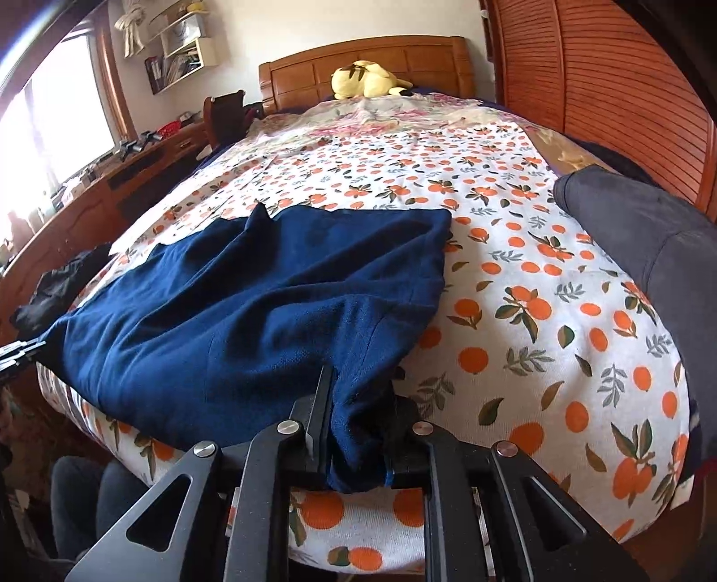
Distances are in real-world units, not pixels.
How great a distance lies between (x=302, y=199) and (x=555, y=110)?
1.024m

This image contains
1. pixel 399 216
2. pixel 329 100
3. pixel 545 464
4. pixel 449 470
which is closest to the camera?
pixel 449 470

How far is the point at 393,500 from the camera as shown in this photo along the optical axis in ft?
0.474

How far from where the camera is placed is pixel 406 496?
0.145m

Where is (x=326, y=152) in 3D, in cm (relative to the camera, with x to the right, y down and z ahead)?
(-9.2, -44.2, 70.3)

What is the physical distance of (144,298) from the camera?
0.299 m

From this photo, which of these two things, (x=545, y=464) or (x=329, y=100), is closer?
(x=545, y=464)

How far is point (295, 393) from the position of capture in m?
0.168

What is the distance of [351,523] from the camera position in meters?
0.137

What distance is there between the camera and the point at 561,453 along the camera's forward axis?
0.133 meters

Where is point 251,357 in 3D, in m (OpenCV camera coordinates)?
(-0.076, 0.035, 0.183)

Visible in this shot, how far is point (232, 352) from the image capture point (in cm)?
18.6

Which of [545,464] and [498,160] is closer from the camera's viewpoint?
[545,464]

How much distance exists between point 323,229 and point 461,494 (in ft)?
1.038

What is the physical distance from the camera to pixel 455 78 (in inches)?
48.30

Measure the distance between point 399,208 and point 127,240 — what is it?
74.9 centimetres

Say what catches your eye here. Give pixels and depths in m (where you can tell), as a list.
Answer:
- orange-print bed sheet [538,314]: 0.221 m
- navy blue garment [233,314]: 0.211 m
- black garment [58,282]

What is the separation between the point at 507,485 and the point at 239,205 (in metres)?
0.634
